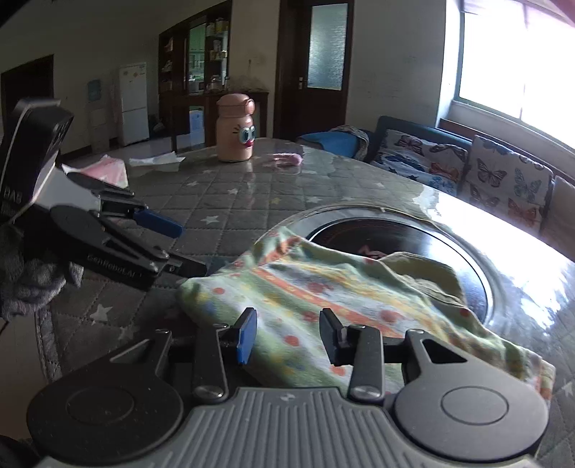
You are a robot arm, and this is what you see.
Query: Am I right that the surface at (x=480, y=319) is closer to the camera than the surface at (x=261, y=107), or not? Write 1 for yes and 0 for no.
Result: 1
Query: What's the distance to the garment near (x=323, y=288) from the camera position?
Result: In this image, the depth of the garment near (x=323, y=288) is roughly 0.220 meters.
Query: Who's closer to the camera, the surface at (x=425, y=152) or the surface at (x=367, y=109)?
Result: Weighing the surface at (x=425, y=152) against the surface at (x=367, y=109) for camera distance, the nearer is the surface at (x=425, y=152).
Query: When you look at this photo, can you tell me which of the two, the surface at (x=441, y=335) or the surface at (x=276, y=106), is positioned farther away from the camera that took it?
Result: Between the surface at (x=441, y=335) and the surface at (x=276, y=106), the more distant from the lens is the surface at (x=276, y=106).
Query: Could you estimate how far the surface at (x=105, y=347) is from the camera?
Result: In camera coordinates, the surface at (x=105, y=347) has a depth of 0.167 meters.
